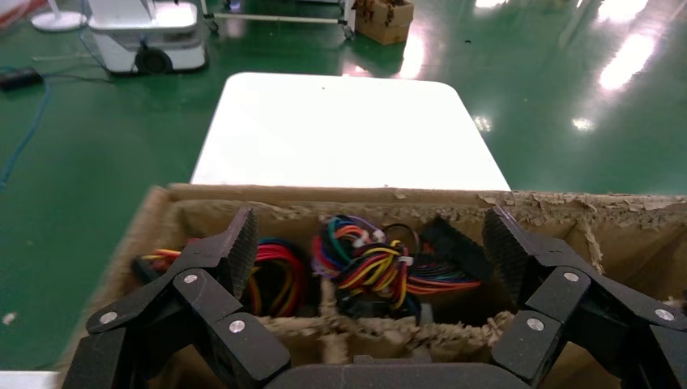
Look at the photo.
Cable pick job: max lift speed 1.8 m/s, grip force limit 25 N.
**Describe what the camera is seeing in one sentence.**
A black two-finger gripper is held over a divided cardboard box holding bundles of colored cables, with a white tabletop and a shiny green floor beyond.

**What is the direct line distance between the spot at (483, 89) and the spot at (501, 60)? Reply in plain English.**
My estimate is 0.54 m.

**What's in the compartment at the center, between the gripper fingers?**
A bundle of multicolored wires

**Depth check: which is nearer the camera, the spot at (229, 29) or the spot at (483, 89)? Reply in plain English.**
Going with the spot at (483, 89).

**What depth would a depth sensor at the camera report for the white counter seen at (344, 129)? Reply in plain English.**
Around 0.75 m.

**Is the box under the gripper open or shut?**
It's open at the top.

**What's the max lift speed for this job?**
The max lift speed is 1.8 m/s.

